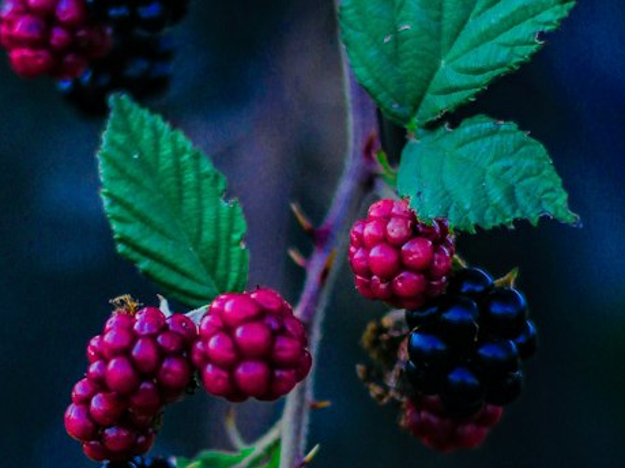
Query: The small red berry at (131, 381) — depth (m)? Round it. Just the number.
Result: 0.26
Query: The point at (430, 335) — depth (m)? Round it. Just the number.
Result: 0.26
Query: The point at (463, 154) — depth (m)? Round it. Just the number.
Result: 0.24
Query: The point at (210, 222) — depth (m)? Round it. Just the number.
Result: 0.26
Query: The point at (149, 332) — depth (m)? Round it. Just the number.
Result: 0.26
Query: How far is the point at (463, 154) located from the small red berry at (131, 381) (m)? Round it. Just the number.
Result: 0.05
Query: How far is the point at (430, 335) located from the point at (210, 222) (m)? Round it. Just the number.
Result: 0.03
